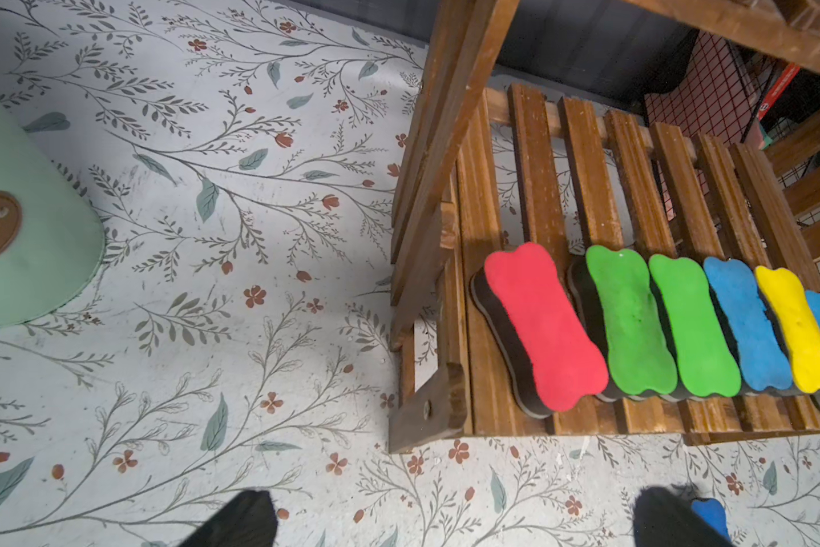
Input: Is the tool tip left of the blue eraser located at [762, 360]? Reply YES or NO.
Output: YES
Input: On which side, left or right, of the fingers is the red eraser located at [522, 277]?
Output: right
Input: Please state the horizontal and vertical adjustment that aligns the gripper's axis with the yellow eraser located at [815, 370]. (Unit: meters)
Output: right: 0.194 m, then down: 0.038 m
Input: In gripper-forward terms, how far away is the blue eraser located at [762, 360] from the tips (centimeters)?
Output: about 9.6 cm
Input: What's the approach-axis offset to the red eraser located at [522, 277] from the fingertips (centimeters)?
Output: about 9.2 cm
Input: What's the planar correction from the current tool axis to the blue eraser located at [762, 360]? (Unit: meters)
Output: right: 0.159 m, then down: 0.029 m
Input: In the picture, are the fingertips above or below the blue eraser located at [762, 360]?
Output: below
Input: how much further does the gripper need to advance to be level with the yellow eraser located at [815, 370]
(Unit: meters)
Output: about 0.100 m
